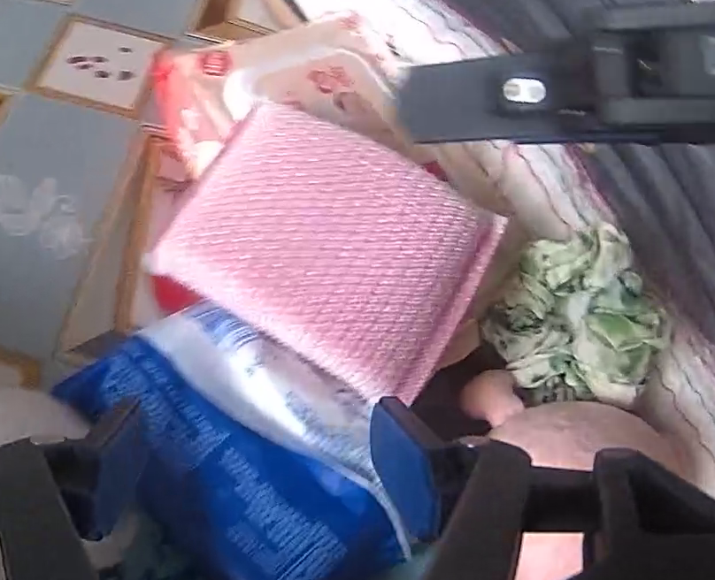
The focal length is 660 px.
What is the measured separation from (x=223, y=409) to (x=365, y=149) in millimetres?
108

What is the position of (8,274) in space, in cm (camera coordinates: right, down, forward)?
(-15.5, -0.6, 26.8)

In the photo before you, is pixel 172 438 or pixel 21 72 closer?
pixel 172 438

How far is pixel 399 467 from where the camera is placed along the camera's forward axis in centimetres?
11.8

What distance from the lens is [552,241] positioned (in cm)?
27.0

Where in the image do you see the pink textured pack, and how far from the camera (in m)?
(335,255), 0.227 m

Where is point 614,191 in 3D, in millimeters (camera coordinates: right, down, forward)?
(127, -46, 307)

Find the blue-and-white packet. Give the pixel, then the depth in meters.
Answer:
(256, 485), 0.209 meters

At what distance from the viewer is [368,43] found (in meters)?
0.321

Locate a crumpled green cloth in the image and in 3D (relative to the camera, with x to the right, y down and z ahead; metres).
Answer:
(574, 309), at (0.092, 0.009, 0.271)

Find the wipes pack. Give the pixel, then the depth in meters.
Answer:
(282,79), 0.293 meters

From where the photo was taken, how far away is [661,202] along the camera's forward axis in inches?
13.37

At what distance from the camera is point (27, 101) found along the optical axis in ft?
1.021

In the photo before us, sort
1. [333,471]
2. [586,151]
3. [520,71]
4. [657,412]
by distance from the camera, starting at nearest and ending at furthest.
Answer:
[520,71] < [333,471] < [657,412] < [586,151]

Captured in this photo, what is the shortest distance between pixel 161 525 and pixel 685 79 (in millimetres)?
200

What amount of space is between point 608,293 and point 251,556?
0.168 metres

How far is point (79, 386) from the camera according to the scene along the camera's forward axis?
0.231 m

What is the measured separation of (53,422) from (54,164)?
154 mm

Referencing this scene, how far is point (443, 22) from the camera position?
31.2cm

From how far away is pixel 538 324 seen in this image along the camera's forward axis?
0.284m
